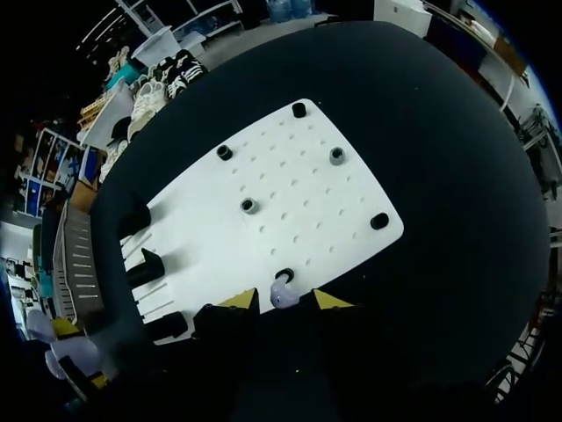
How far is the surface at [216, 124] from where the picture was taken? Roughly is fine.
About 19cm
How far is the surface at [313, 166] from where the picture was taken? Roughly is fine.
About 15cm
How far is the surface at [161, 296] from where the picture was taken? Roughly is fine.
About 16cm
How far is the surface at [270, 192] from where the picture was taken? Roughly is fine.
About 15cm
